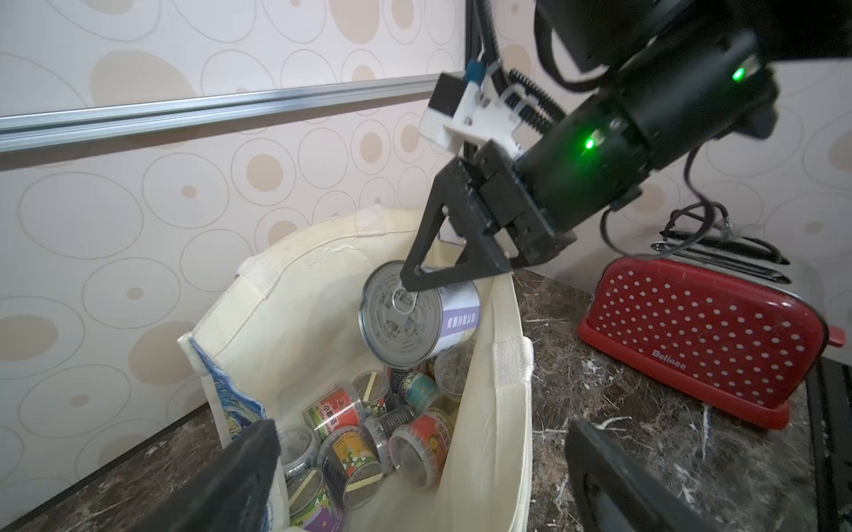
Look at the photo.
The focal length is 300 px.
In this image, the canvas bag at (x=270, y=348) sits on the gripper's left.
Ignoring sideways offset, the canvas bag is ahead of the fingertips along the tool axis by 0.167 meters.
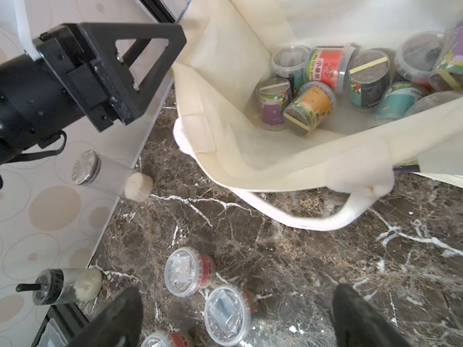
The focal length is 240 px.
In this image, the red label at (x=182, y=343) sits on the gripper's left.
Ignoring sideways offset, the red label at (x=182, y=343) is ahead of the fingertips along the tool axis by 0.156 meters.
